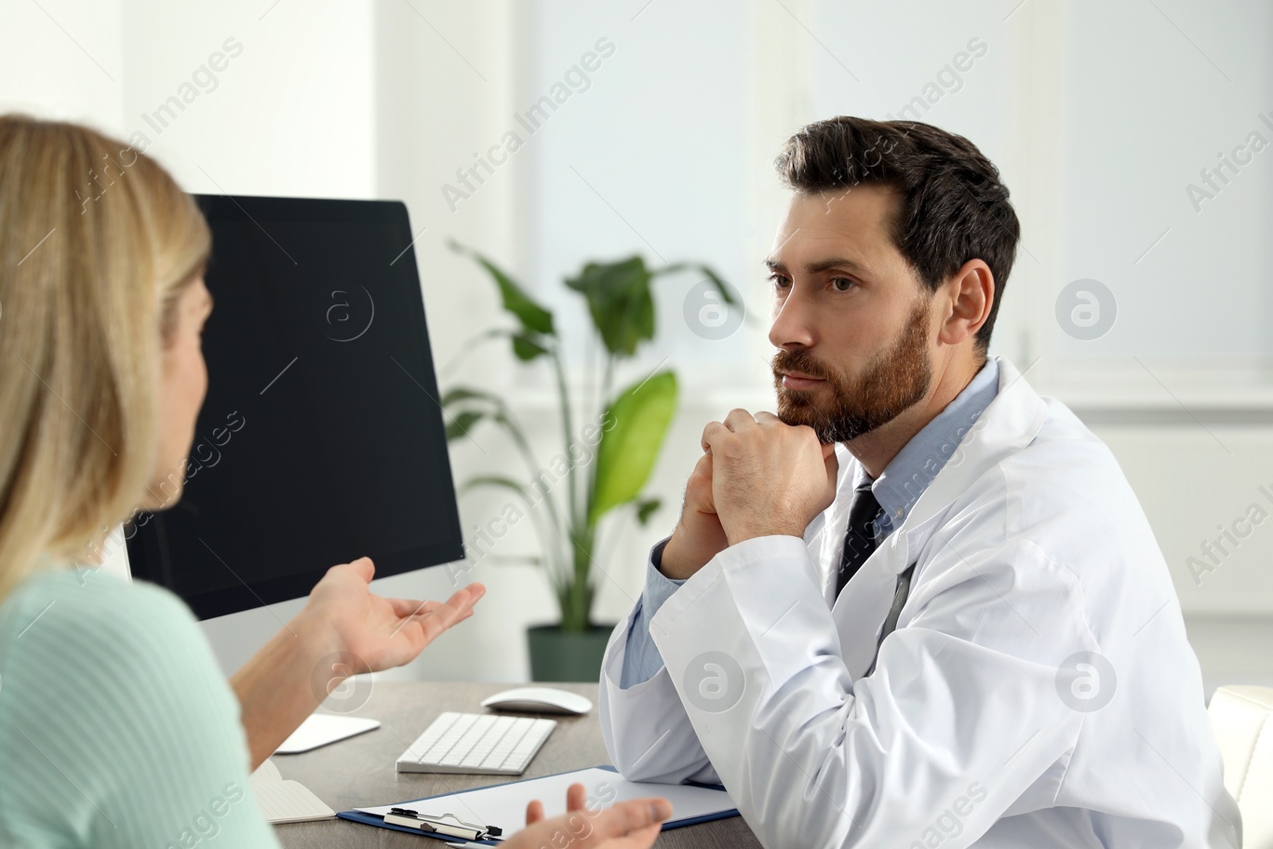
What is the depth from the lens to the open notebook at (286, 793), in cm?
114.7
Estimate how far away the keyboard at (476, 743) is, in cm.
136.1
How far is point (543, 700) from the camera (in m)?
1.577
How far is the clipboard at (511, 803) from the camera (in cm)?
117.4
